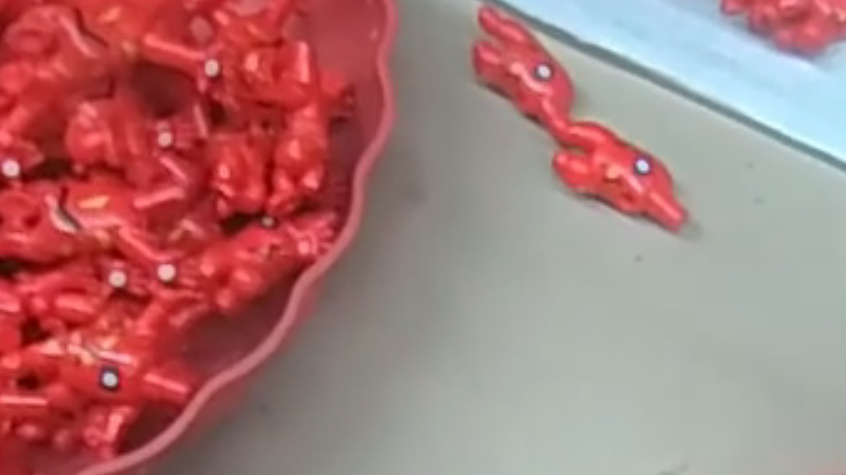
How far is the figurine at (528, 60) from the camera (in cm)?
38.8
